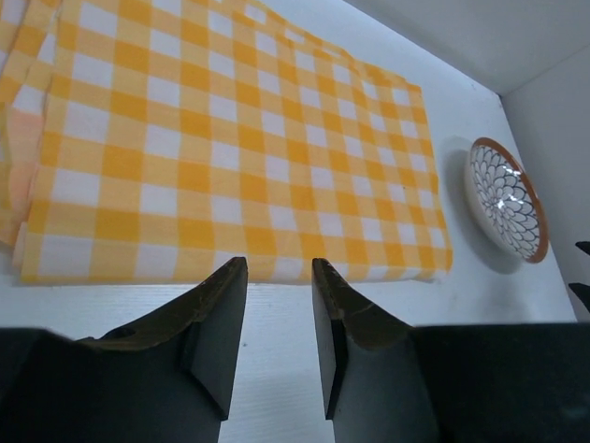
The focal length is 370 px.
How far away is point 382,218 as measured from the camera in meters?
0.390

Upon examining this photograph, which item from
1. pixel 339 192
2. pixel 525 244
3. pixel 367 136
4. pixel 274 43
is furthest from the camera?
pixel 525 244

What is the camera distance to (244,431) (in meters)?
0.253

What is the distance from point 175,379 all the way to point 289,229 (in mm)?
254

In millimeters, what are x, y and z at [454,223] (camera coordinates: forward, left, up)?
(498, -220, -3)

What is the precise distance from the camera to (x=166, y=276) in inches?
9.89

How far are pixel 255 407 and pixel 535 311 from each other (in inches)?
18.94

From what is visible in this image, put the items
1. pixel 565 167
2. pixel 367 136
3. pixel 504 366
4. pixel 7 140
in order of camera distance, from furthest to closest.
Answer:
pixel 565 167 > pixel 367 136 > pixel 7 140 > pixel 504 366

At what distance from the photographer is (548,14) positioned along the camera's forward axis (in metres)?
0.620

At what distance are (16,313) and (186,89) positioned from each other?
0.681 feet

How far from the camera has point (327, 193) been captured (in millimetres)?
361

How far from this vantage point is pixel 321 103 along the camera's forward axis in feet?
1.336

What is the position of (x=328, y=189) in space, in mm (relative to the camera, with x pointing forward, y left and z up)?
(364, -33, 32)

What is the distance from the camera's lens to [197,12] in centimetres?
35.2

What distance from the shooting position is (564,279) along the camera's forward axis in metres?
0.674

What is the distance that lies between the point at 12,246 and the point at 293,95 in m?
0.280

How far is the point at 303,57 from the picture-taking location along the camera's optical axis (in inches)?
16.52

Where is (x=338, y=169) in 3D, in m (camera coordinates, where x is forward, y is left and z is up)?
(0.383, -0.046, 0.054)

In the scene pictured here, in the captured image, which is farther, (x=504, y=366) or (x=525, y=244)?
(x=525, y=244)

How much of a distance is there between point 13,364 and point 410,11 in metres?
0.701

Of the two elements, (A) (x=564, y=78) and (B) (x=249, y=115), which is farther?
(A) (x=564, y=78)

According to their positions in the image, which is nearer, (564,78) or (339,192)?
(339,192)

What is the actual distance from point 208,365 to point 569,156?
0.843 meters
